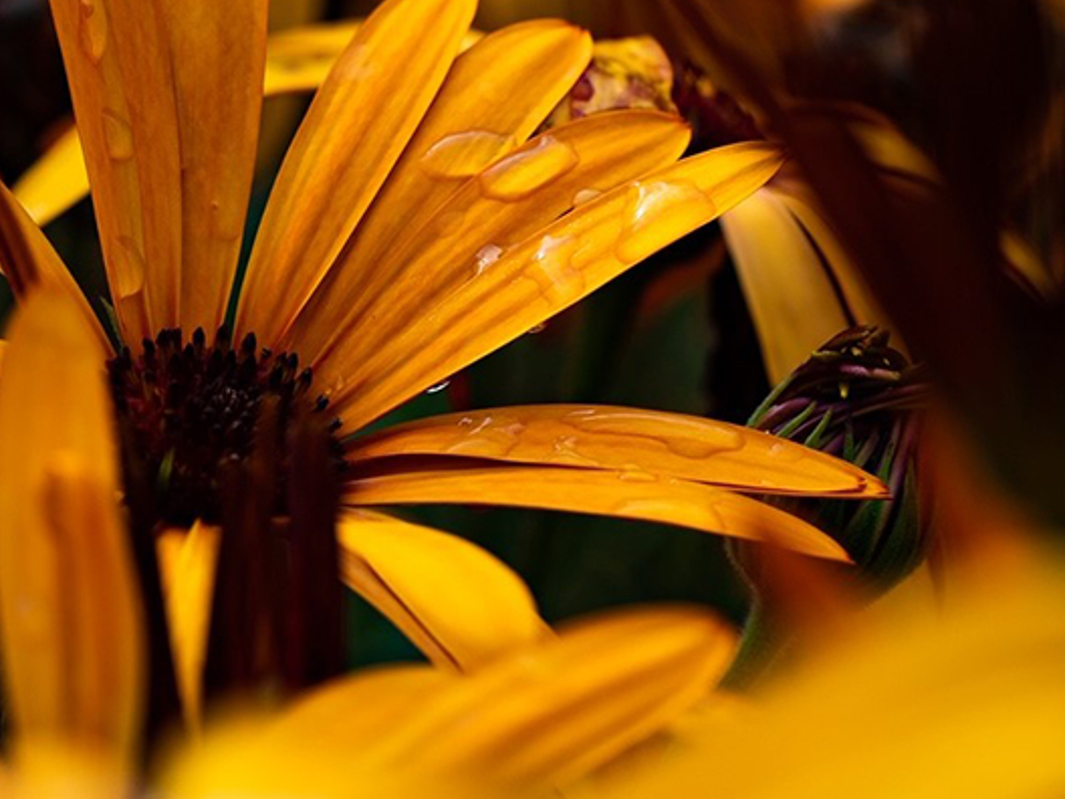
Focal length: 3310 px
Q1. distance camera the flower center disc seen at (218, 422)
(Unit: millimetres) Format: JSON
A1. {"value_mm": 184}

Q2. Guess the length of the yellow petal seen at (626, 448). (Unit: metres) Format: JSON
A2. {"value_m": 0.029}

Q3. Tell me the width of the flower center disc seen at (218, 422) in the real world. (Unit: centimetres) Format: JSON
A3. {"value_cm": 1.3}

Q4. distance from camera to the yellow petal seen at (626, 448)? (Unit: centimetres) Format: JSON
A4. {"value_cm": 18.0}

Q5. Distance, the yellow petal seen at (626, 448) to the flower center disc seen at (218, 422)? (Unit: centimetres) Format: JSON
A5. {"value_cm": 2.3}

